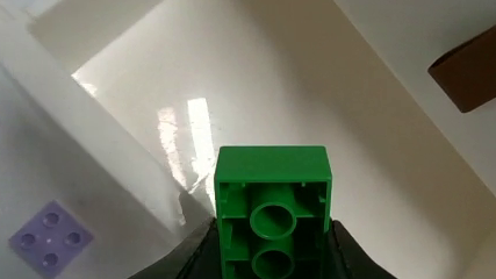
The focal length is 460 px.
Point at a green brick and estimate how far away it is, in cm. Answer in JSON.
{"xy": [272, 188], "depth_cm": 12.8}
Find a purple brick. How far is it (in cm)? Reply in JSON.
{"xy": [52, 238], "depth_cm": 25.3}
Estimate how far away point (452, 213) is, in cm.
27.3
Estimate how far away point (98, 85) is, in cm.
21.3
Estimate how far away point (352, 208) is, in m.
0.25
